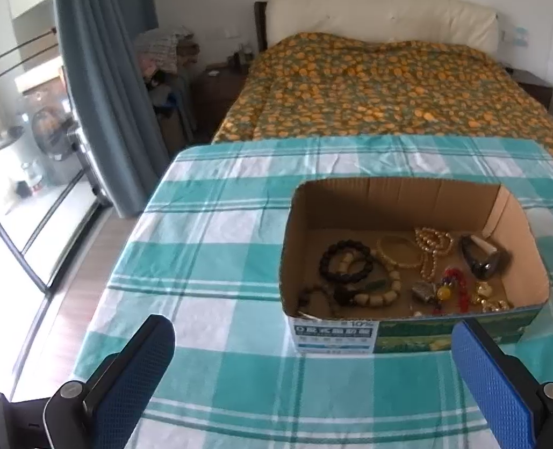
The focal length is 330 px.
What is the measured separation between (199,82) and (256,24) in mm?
571

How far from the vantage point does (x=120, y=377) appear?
0.076 meters

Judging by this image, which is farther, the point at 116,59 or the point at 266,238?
the point at 116,59

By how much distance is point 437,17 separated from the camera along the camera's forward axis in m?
1.716

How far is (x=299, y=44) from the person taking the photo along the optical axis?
71.72 inches

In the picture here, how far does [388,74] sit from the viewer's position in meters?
1.702

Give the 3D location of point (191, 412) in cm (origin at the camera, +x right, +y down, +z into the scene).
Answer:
(-9.6, 20.0, 30.8)

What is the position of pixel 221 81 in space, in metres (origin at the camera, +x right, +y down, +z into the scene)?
(-0.407, -1.002, 2.168)

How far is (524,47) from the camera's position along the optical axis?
70.70 inches

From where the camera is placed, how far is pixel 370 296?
1.208ft

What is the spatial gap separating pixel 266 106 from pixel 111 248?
3.654 feet

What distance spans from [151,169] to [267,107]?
0.767 meters

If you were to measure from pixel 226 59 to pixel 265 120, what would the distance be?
116.8 centimetres

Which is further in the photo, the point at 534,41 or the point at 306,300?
the point at 534,41

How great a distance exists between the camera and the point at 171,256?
0.486 m

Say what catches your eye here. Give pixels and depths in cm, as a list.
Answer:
- teal-and-white checked cloth [228,256]: 47.2 cm
- open cardboard box [518,213]: 33.6 cm
- blue curtain [99,30]: 128.2 cm
- orange-patterned cover [384,89]: 160.1 cm

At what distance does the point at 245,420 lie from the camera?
0.977 feet

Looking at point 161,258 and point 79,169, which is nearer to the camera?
point 161,258
